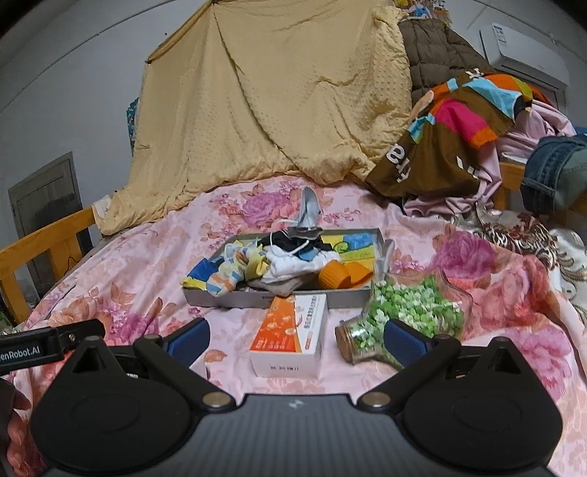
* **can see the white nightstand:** No
* **orange-and-white box (x, y):** (292, 335)
* **white cloth in view:** Yes
* **point-to-point distance the point at (310, 102)–the grey tray near (256, 298):** 33.0 inches
